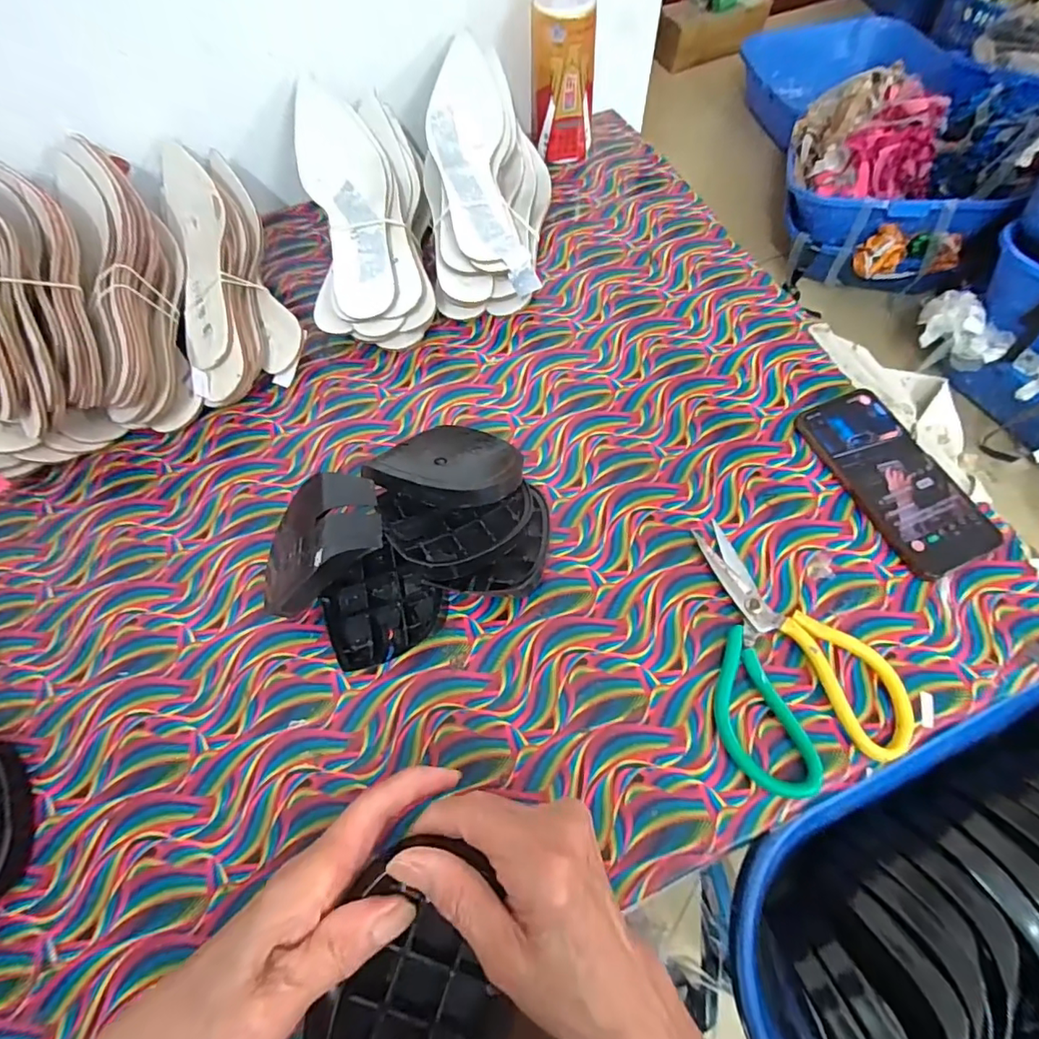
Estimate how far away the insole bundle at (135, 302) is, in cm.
46.7
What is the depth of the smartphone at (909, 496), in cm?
42.2
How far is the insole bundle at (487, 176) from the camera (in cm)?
53.6
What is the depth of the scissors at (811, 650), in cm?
36.5
